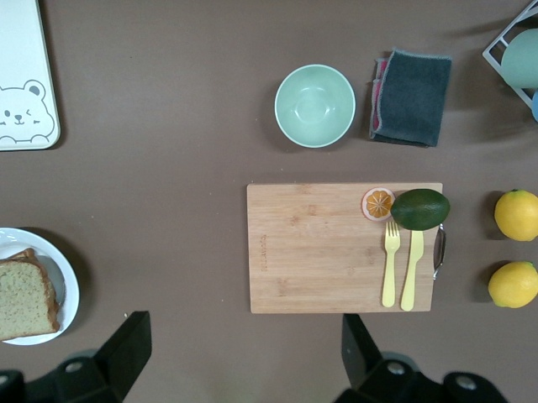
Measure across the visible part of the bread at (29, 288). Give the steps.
Actual size ≈ 15.1 cm
Opposite edges: (29, 248), (29, 335)
Apparent size = 335 - 248 = 87 px
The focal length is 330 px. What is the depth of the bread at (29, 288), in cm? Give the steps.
Distance from the camera = focal length × actual size / apparent size = 330 × 15.1 / 87 = 57.3 cm
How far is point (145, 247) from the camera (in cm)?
58.9
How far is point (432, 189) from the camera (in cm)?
54.9
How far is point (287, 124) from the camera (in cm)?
51.5
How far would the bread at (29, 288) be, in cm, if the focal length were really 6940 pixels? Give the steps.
Distance from the camera = focal length × actual size / apparent size = 6940 × 15.1 / 87 = 1204.5 cm
